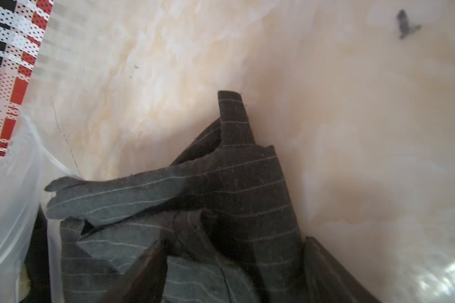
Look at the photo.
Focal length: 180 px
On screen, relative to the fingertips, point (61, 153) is higher.
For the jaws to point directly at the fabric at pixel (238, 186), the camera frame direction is up.
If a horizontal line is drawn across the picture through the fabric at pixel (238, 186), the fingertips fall below it.
